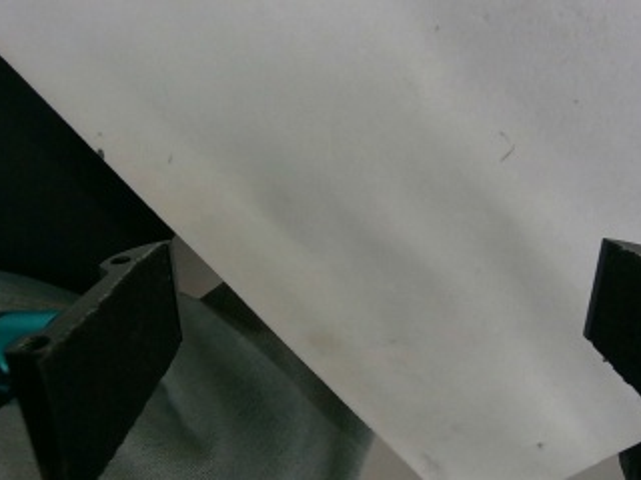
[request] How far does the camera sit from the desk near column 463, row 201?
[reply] Roughly 13.0 cm.
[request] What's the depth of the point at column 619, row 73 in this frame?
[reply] I'd say 11.4 cm.
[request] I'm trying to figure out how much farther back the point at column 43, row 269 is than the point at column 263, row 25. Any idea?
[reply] Depth difference is 13.7 cm.
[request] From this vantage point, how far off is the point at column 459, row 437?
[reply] Somewhere near 14.9 cm.
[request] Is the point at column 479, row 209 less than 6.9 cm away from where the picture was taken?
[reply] No
